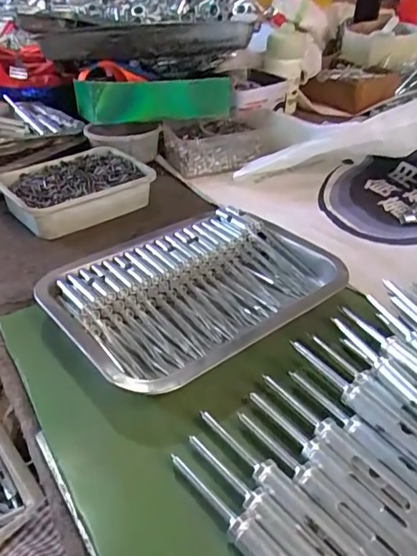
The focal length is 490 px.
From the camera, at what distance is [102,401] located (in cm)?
36.2

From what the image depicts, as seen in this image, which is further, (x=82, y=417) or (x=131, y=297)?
(x=131, y=297)

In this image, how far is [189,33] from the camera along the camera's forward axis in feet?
2.177

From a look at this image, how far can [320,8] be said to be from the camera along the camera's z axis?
1228 mm

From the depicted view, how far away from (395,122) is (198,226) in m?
0.271

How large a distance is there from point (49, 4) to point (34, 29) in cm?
73.2

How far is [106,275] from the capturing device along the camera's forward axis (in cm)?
45.2

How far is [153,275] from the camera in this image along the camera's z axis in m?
0.460

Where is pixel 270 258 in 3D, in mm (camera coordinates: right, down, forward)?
(64, -20, 513)

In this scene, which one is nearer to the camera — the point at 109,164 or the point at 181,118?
the point at 109,164

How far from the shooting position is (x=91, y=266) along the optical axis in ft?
1.485

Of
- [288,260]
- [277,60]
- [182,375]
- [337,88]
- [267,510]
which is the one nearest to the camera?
[267,510]

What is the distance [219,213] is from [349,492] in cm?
32.1

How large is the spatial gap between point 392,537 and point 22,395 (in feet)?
0.923

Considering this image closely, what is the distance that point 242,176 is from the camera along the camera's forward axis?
2.211ft

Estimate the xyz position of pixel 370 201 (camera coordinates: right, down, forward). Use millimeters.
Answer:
(214, -101, 652)

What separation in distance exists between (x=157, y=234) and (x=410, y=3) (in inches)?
39.95

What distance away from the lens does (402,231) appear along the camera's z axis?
1.972 feet

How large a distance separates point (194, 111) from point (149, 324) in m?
0.449

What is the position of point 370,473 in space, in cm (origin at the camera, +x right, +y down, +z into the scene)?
(10.6, 12.9, 31.9)

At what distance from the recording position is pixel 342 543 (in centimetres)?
28.3

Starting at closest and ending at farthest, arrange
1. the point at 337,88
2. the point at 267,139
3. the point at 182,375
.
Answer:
1. the point at 182,375
2. the point at 267,139
3. the point at 337,88

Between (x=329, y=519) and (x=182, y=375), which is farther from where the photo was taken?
(x=182, y=375)
